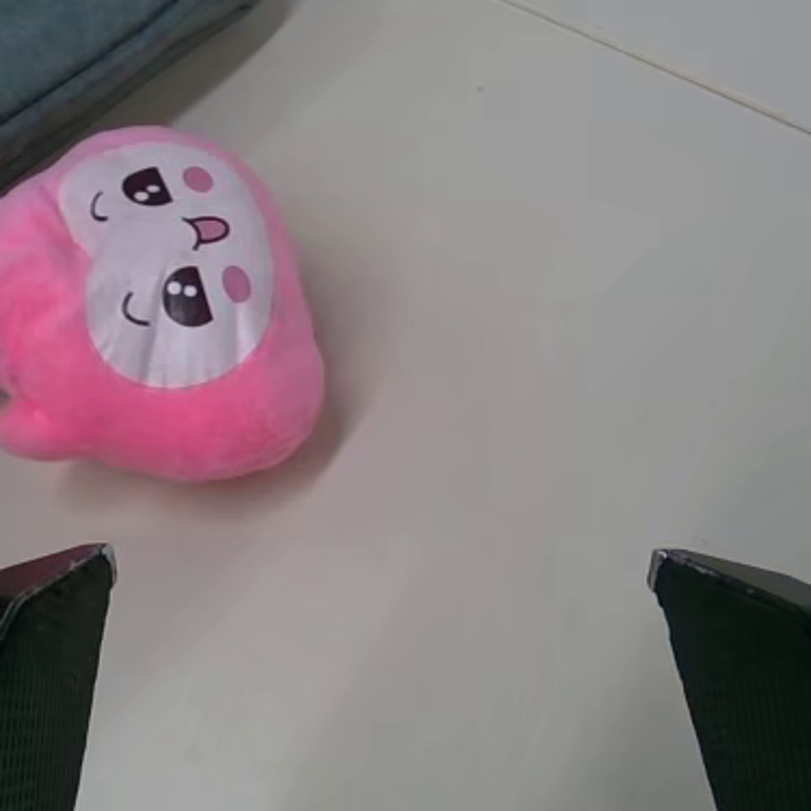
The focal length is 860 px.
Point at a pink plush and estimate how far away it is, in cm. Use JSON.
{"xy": [130, 284], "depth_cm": 17.2}
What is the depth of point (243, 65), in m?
0.255
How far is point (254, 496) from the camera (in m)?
0.193
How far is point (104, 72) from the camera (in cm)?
22.6
